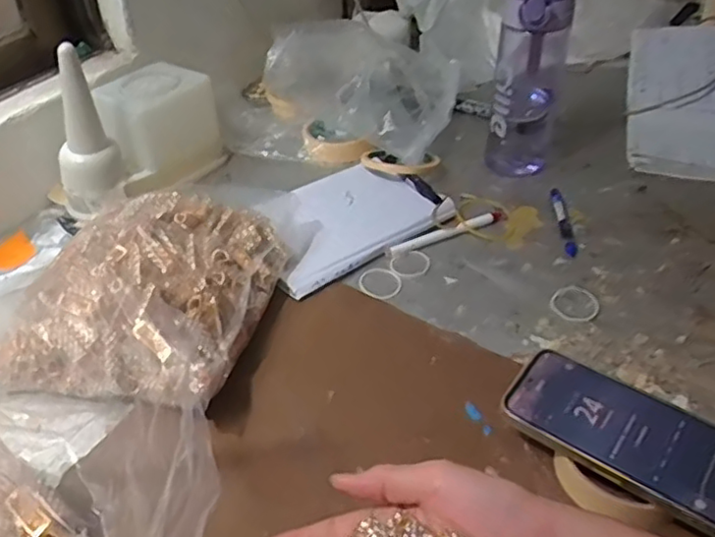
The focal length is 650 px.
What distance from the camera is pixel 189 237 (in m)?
0.56

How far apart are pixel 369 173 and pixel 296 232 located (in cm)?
15.6

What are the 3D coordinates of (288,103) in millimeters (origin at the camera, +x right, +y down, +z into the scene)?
(-95, -223, 870)

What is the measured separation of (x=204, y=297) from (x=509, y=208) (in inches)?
14.60

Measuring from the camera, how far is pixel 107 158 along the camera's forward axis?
2.294 ft

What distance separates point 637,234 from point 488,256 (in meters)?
0.15

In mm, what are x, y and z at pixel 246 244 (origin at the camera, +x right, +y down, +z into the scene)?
(-105, -22, 594)

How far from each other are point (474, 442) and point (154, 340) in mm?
250

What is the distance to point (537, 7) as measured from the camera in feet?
2.12

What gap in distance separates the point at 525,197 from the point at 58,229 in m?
0.53

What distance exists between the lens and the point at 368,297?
611 millimetres

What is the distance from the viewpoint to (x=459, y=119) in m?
0.88

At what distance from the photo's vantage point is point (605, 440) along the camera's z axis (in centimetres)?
44.2

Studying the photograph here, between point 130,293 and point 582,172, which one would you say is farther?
point 582,172

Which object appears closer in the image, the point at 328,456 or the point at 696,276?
the point at 328,456

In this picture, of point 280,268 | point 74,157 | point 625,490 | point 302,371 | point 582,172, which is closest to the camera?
point 625,490

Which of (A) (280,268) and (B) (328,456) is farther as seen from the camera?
(A) (280,268)

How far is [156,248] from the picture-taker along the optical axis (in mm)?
539

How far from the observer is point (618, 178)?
0.76m

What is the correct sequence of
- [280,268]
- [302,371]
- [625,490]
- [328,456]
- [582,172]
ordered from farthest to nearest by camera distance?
[582,172]
[280,268]
[302,371]
[328,456]
[625,490]

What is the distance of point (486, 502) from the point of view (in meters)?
0.34

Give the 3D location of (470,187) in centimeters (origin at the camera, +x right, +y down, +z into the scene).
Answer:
(12.7, -9.2, 75.7)

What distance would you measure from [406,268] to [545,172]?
0.793 feet
